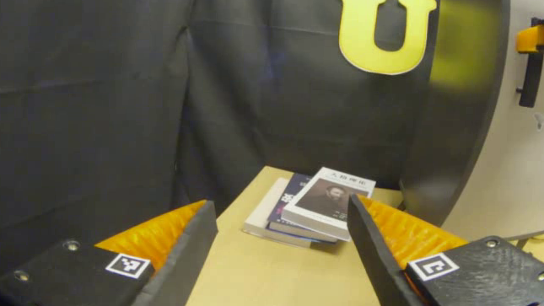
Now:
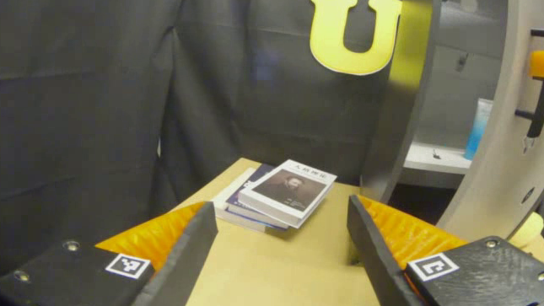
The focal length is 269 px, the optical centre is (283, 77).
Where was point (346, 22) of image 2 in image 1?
[376, 19]
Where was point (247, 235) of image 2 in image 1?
[292, 254]
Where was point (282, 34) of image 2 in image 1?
[308, 32]
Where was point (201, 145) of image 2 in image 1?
[221, 155]
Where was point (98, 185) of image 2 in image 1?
[113, 206]
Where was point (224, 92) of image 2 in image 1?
[247, 97]
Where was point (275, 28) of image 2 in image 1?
[300, 26]
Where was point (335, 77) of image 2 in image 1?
[367, 77]
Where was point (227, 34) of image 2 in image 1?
[248, 33]
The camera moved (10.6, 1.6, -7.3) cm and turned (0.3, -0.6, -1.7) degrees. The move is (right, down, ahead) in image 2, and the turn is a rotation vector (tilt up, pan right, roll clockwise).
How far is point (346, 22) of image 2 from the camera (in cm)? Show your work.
Match in image 1: (376, 19)
Lens distortion: too large to triangulate
Depth ≈ 95.5 cm
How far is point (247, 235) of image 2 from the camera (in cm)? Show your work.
Match in image 1: (292, 254)
Lens distortion: too large to triangulate
Depth ≈ 57.9 cm
